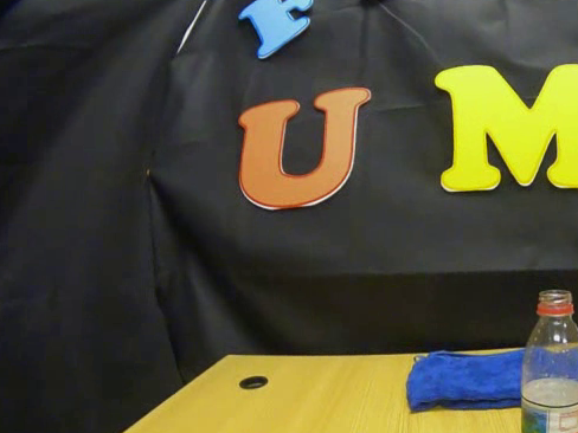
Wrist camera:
the point at [304, 146] distance from lens - 79.6 cm
the point at [237, 161] distance from lens - 85.5 cm
the point at [383, 82] distance from lens - 74.9 cm
the point at [392, 257] distance from lens - 66.9 cm
the point at [381, 291] distance from lens - 67.3 cm
the point at [440, 63] distance from lens - 67.9 cm
